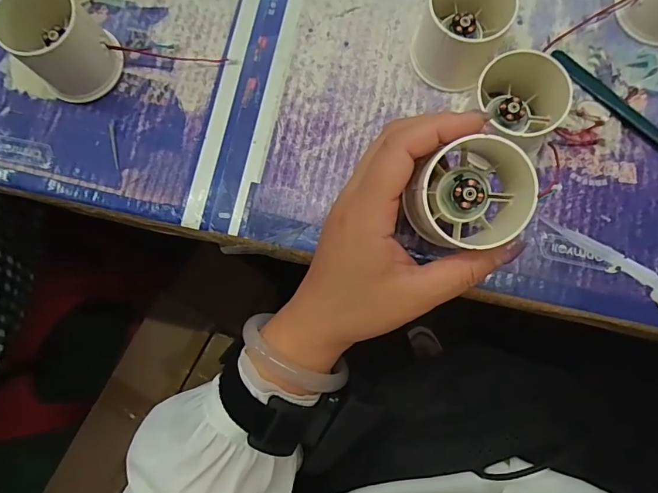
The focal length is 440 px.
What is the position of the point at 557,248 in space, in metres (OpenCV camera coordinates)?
(0.143, 0.001, 0.274)

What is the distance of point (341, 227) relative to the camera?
0.712ft

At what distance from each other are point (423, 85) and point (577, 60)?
103 millimetres

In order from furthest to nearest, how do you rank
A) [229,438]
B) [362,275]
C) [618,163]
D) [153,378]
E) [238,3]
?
[153,378] > [238,3] > [618,163] > [229,438] > [362,275]

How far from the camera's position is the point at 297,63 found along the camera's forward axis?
0.302 metres

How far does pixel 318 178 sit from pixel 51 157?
182mm

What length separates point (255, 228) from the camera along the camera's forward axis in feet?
0.937

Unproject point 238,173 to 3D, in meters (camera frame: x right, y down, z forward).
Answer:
(-0.060, -0.048, 0.291)

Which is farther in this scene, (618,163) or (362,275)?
(618,163)

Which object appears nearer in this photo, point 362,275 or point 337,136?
point 362,275

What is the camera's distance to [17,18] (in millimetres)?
272

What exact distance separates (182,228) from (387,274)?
14.7 centimetres

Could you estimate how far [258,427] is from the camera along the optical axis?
0.825ft

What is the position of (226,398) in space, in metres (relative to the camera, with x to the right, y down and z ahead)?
(-0.061, 0.090, 0.259)

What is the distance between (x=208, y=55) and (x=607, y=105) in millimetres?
268

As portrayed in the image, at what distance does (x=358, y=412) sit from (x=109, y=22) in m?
0.318

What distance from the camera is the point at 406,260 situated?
22.5cm

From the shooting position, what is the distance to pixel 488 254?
0.703 ft

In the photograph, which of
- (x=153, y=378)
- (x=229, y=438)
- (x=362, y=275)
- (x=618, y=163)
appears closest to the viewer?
(x=362, y=275)

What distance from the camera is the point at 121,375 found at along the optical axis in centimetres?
75.8

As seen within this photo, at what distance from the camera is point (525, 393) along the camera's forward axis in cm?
33.2

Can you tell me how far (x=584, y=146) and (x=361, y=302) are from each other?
18.6cm

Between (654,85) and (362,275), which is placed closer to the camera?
(362,275)
